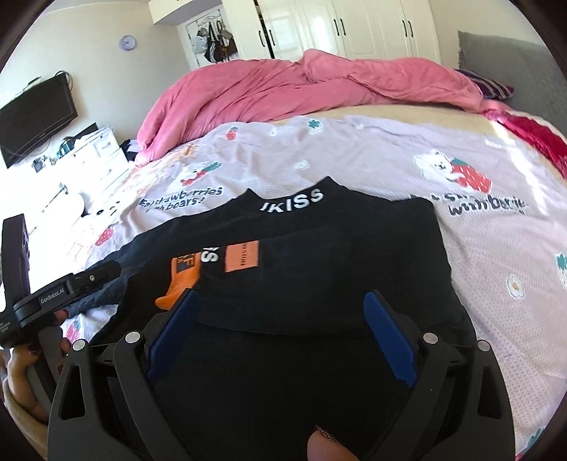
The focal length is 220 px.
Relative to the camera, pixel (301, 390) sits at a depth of 0.133 m.
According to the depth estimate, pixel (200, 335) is 0.192 m from the camera.
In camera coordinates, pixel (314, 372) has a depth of 0.143 m.
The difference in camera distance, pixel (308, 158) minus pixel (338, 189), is 0.129 m.
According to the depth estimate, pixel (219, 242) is 0.288 m from the camera.
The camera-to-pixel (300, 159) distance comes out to 0.432 m.
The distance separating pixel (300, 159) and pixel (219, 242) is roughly 0.252 m.
